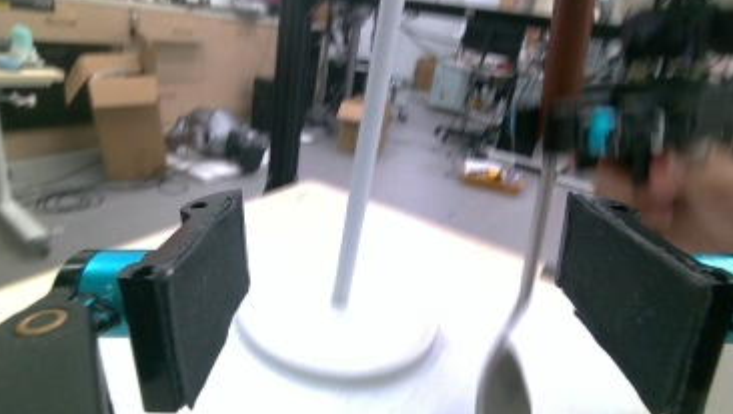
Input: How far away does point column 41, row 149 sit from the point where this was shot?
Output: 89.5 in
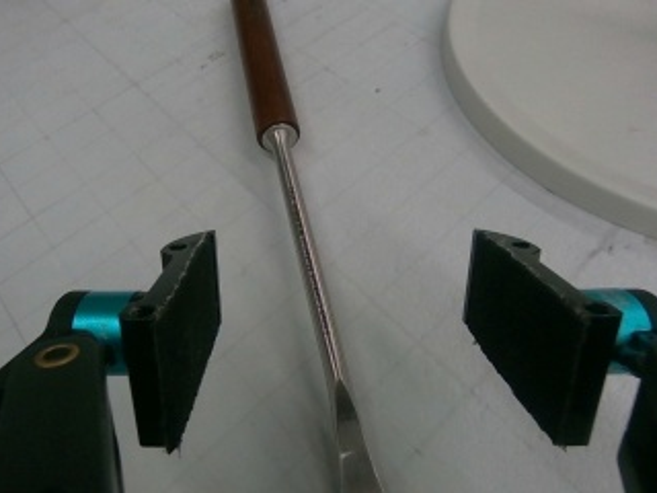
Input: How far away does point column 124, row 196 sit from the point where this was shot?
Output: 6.8 in
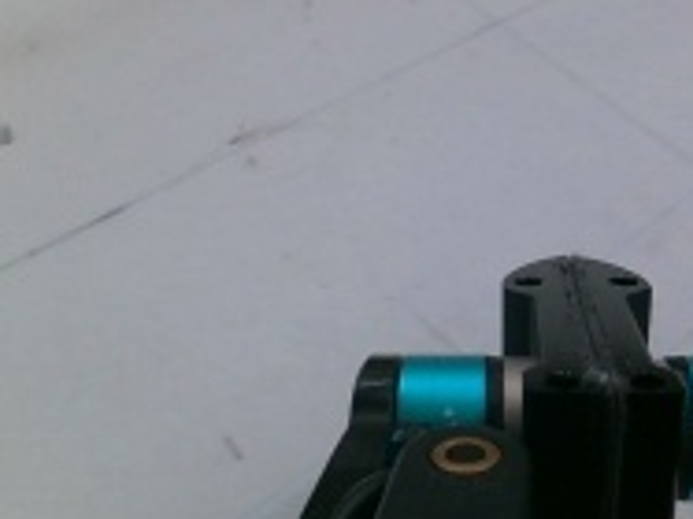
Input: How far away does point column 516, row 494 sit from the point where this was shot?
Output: 2.5 in
